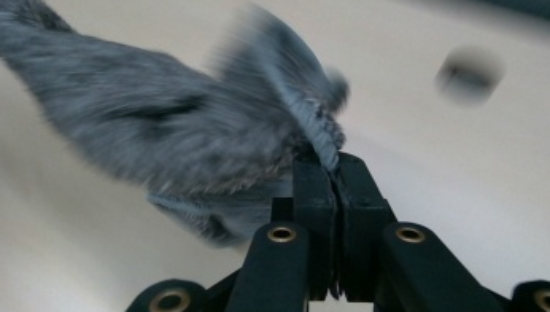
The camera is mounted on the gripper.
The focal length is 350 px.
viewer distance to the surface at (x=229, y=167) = 12 centimetres
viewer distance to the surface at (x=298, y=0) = 44 centimetres
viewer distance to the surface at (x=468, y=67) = 35 centimetres
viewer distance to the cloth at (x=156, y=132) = 13 centimetres
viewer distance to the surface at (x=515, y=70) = 34 centimetres
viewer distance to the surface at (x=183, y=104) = 14 centimetres
